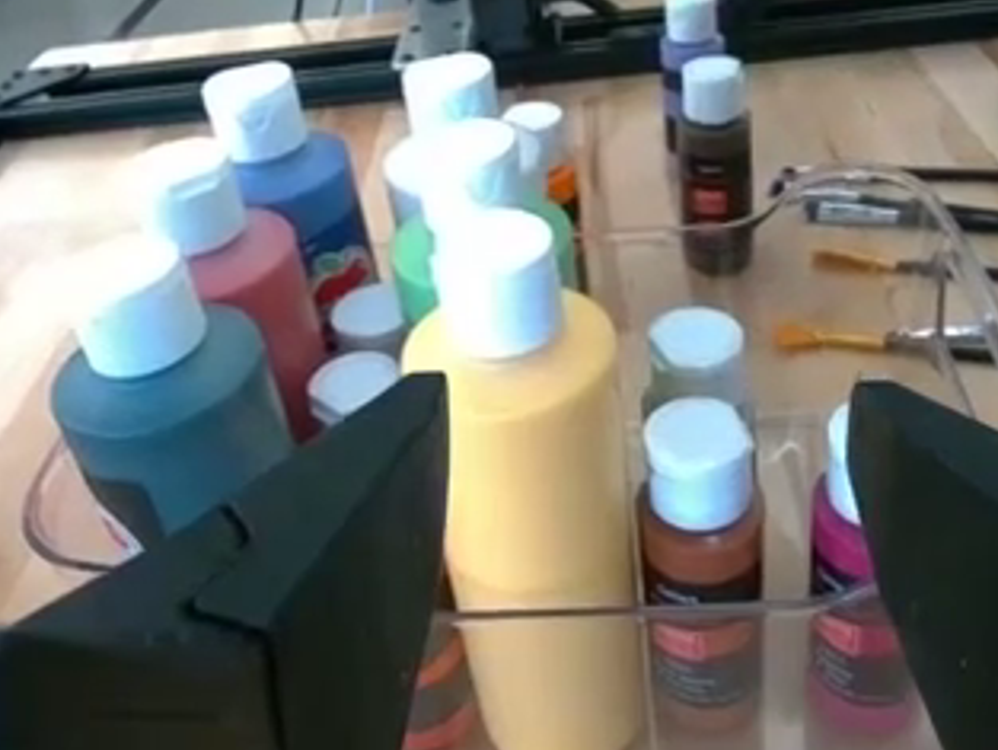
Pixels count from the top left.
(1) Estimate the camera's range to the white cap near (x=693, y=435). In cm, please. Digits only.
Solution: 25.7
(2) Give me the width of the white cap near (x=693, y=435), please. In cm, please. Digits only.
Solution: 2.5
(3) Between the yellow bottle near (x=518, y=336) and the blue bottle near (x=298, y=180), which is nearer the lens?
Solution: yellow bottle
